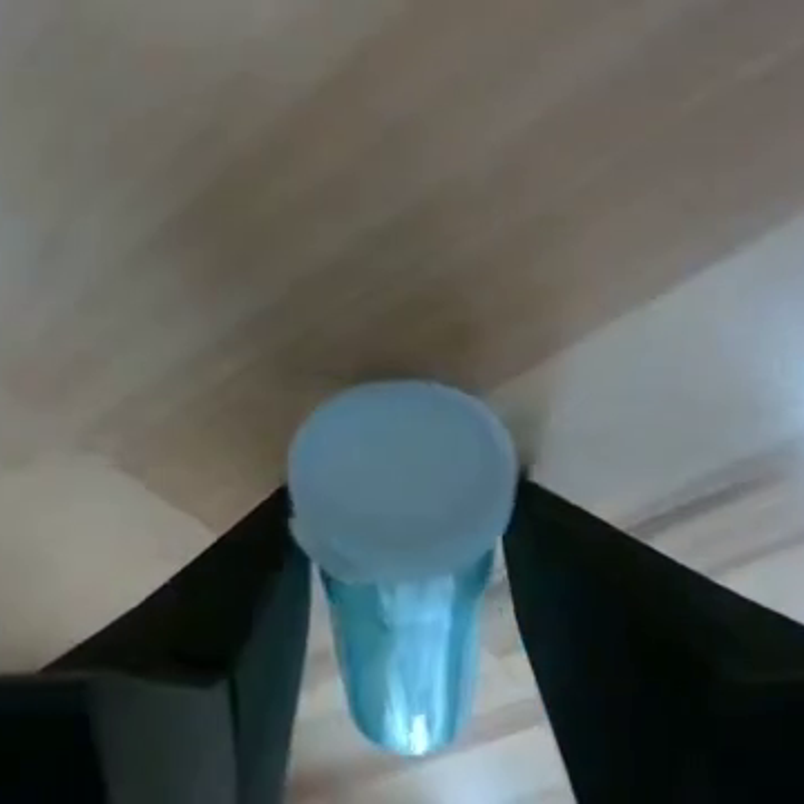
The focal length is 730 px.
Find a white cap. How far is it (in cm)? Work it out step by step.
Pixel: (400, 450)
Edges: (289, 486), (516, 474)
Apparent span = sqrt((516 - 289)^2 + (486 - 474)^2) = 227 px
Physical span: about 2.7 cm
Depth = focal length * physical span / apparent span = 730 * 2.7 / 227 = 8.7 cm
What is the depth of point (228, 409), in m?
0.095
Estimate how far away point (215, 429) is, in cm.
9.8
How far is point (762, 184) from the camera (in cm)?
7.4
